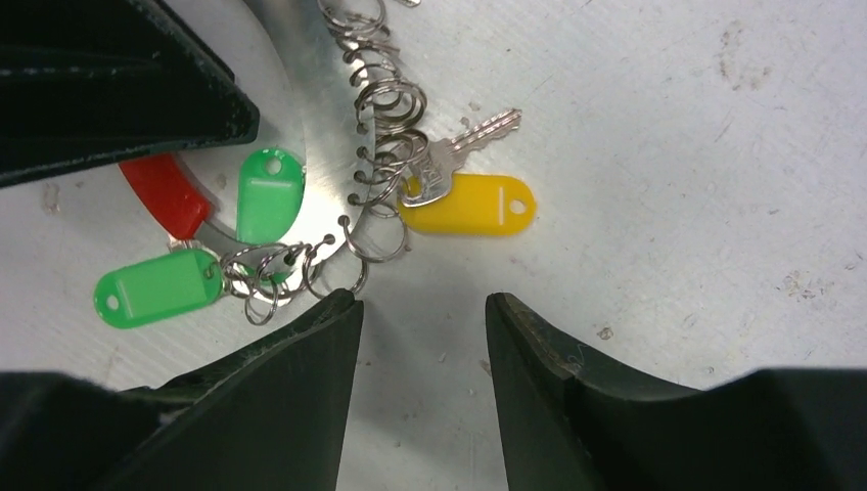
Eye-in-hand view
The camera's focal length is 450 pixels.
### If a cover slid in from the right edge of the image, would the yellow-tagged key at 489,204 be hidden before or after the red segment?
Before.

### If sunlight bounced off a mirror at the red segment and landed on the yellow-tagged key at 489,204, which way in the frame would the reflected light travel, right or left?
Right.

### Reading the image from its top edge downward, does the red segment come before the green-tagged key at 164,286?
Yes.

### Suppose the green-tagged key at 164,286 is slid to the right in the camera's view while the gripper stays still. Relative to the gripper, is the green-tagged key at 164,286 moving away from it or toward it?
Toward it.

